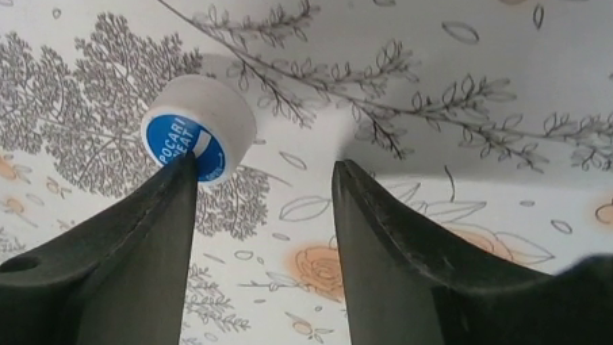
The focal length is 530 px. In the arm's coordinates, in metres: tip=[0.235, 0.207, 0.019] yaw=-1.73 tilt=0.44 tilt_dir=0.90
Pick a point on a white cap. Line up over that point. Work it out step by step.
White cap: at (196, 115)
Spot straight below the gripper: (275, 148)
Error right in the picture ~ -0.017 m
Error up in the picture ~ 0.017 m
Picture right, in the arm's axes = (cos(yaw), sin(yaw)) = (cos(-1.73), sin(-1.73)) = (-0.159, -0.987)
Picture up, in the arm's axes = (-sin(yaw), cos(yaw)) = (0.987, -0.159)
Move = error right * picture right + error up * picture up = -0.017 * (-0.159, -0.987) + 0.017 * (0.987, -0.159) = (0.019, 0.014) m
New position = tip + move = (0.235, 0.207) + (0.019, 0.014) = (0.254, 0.221) m
Distance to move = sqrt(0.019**2 + 0.014**2) = 0.024 m
Lined up already (within 0.02 m)? 0.024 >= 0.02, so no
